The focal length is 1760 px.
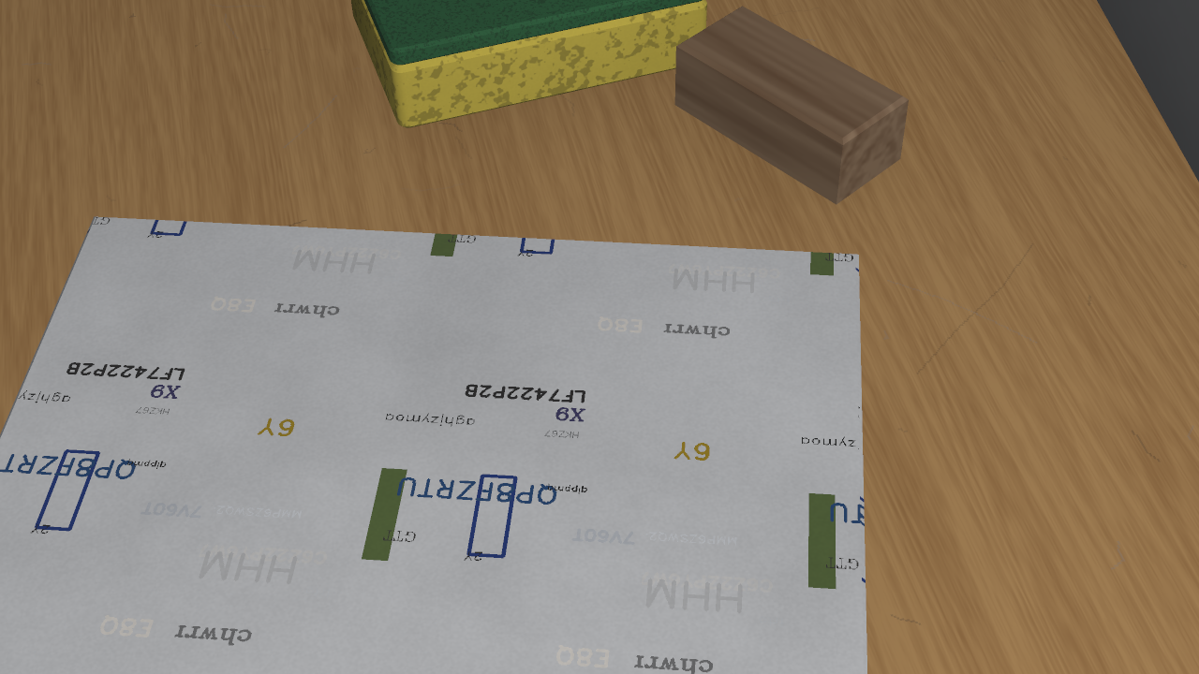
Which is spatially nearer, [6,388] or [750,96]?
[6,388]

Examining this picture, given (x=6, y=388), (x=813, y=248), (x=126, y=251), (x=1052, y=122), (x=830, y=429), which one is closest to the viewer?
(x=830, y=429)

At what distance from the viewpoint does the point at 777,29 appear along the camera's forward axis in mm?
510

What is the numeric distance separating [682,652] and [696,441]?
0.05 meters

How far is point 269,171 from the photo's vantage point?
1.659 ft

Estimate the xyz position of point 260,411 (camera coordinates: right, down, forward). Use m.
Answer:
(-0.068, 0.015, 0.352)

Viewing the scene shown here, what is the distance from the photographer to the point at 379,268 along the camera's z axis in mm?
380

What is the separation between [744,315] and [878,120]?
0.440 feet

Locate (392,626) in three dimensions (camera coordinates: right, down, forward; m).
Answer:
(-0.037, 0.052, 0.315)

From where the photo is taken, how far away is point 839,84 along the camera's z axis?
0.49 meters

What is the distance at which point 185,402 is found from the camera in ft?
1.16

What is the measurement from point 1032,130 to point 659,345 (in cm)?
19.9

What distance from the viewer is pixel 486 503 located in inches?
13.18

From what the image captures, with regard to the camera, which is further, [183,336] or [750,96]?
[750,96]

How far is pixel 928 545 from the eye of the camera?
0.41 m

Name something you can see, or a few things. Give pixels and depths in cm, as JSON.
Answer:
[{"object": "block", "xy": [791, 103], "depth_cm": 48.6}]

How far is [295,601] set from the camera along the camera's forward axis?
1.048ft
